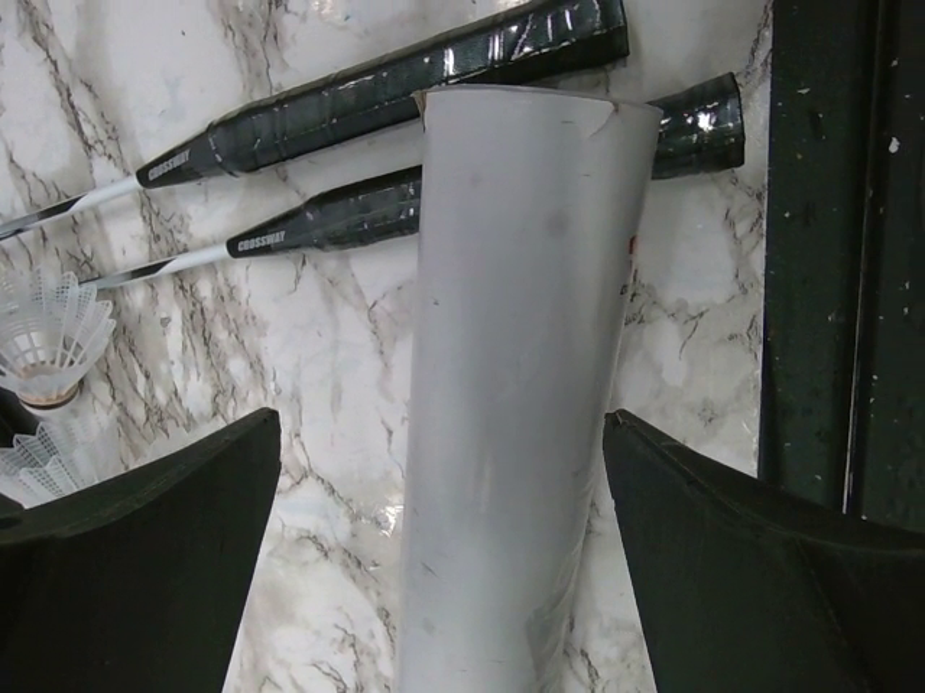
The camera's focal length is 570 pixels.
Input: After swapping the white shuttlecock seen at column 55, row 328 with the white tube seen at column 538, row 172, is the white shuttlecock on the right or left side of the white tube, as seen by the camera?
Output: Right.
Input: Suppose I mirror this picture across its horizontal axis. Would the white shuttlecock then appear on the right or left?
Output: Left.
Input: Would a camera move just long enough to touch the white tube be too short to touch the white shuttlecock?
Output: Yes.
